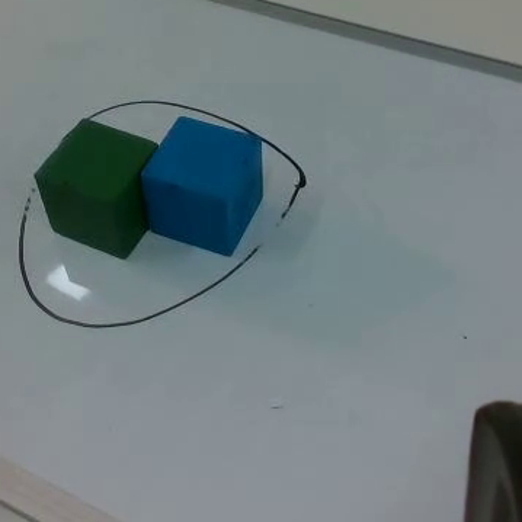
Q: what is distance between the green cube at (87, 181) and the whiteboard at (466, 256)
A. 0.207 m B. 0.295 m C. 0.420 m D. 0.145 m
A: A
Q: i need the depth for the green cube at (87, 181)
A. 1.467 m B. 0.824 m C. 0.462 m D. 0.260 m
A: C
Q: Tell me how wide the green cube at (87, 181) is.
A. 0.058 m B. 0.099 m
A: A
